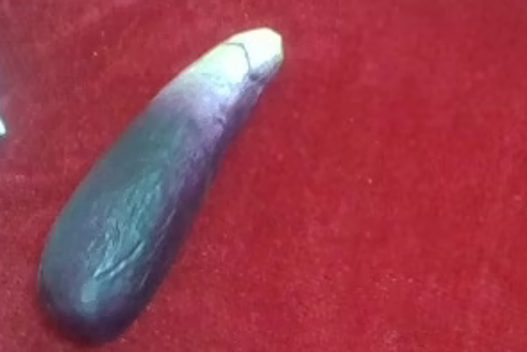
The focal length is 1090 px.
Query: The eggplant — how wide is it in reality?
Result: Around 1.5 inches
